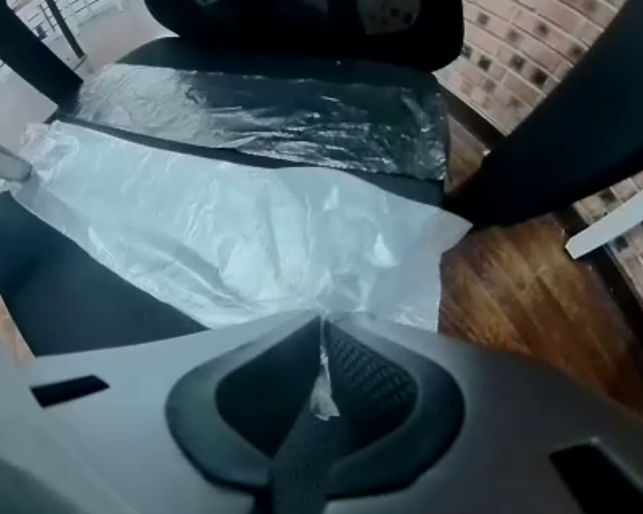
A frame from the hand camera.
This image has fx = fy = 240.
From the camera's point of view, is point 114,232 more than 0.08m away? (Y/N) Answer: Y
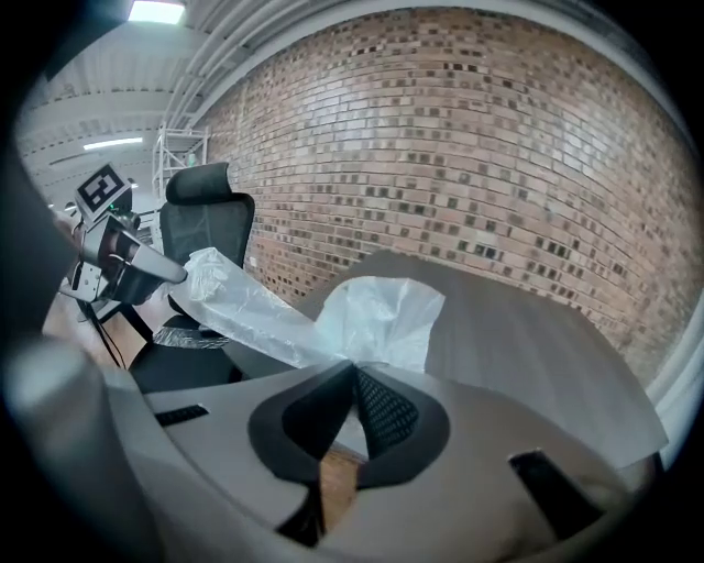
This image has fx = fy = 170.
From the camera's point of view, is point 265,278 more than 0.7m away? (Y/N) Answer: Y
